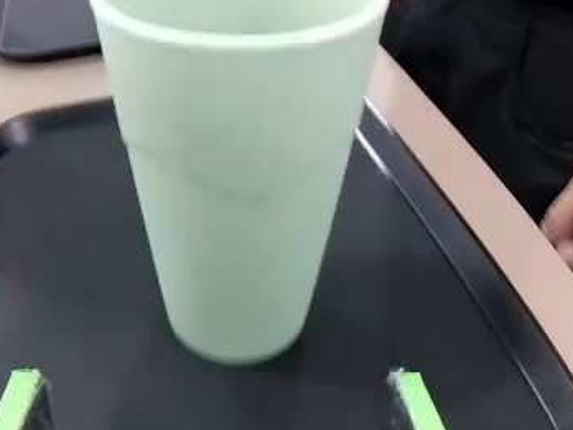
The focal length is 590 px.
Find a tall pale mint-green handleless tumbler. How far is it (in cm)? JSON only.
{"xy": [257, 142], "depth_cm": 16.0}
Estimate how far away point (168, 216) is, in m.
0.198
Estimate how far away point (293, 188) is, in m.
0.178
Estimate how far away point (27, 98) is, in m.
0.427
